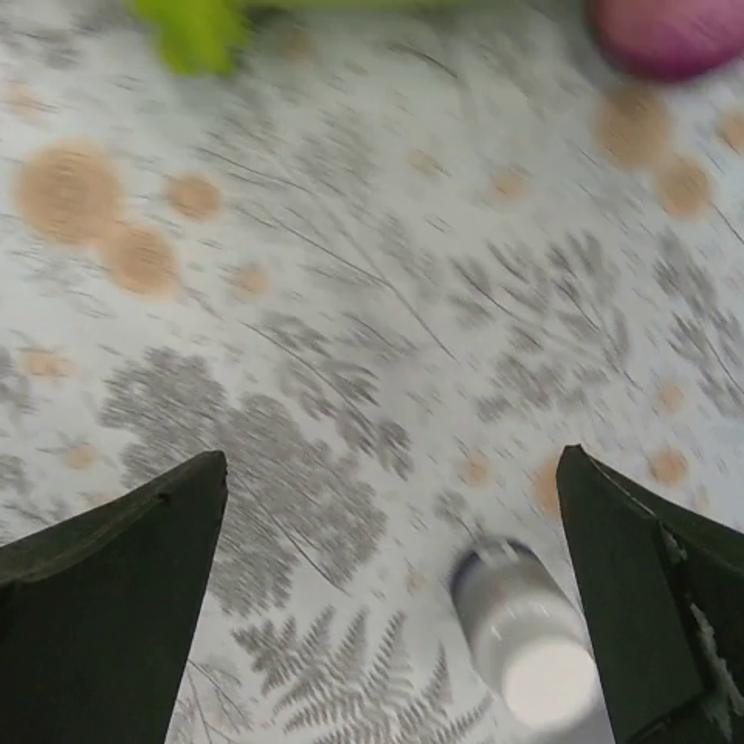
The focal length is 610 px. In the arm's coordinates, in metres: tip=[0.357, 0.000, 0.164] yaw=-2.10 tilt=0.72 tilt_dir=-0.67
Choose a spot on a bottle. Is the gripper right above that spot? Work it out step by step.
Bottle: pixel (524, 628)
Spot straight below the gripper: (358, 368)
Offset right in the image ≈ 0.062 m
Offset up in the image ≈ -0.097 m
Image right, in the arm's axes = (cos(yaw), sin(yaw)) = (cos(-2.10), sin(-2.10)) = (-0.505, -0.863)
Image up, in the arm's axes = (-sin(yaw), cos(yaw)) = (0.863, -0.505)
Move = offset right · image right + offset up · image up = 0.062 · (-0.505, -0.863) + (-0.097) · (0.863, -0.505) = (-0.115, -0.005) m
Target = tip + move = (0.357, 0.000) + (-0.115, -0.005) = (0.242, -0.005) m
Length of the move = √((-0.115)² + (-0.005)²) = 0.115 m
Lined up (within 0.02 m)? 0.115 ≥ 0.02, so no
